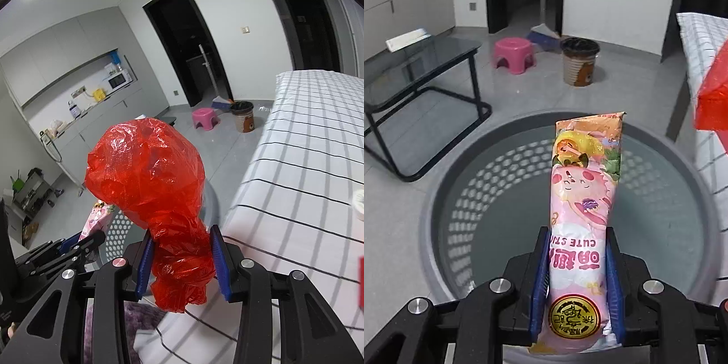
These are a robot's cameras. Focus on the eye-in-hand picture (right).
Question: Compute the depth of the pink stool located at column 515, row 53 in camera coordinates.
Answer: 1718 mm

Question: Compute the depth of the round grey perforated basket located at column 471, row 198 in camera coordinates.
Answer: 286 mm

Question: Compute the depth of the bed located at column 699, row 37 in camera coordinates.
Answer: 480 mm

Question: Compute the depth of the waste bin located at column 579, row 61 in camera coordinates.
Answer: 1547 mm

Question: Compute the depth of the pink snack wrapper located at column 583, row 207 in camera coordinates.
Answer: 116 mm

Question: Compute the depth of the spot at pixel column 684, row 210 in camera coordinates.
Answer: 245 mm

